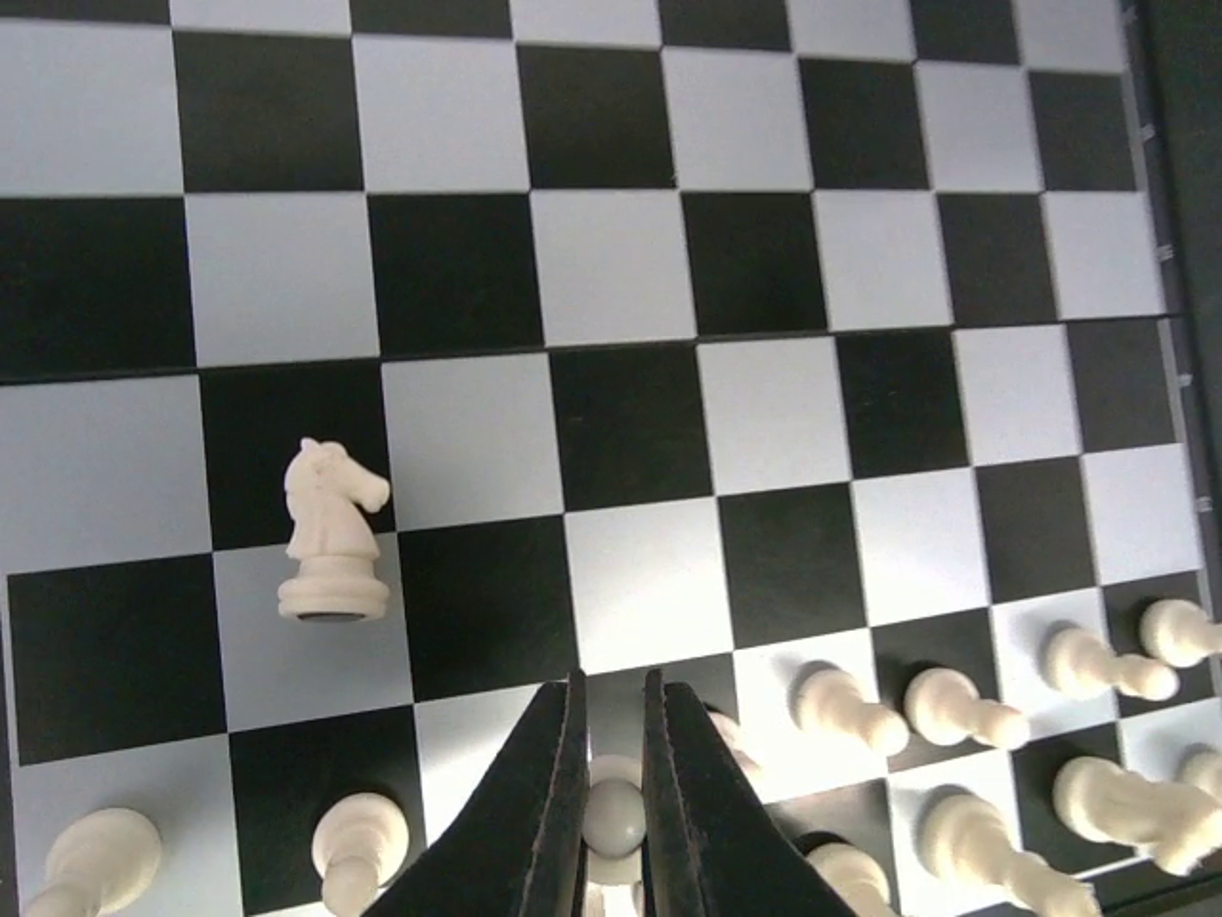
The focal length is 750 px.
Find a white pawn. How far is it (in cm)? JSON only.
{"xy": [948, 711], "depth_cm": 15.3}
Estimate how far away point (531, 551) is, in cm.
14.4
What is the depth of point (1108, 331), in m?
0.18
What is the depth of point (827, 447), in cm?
16.1
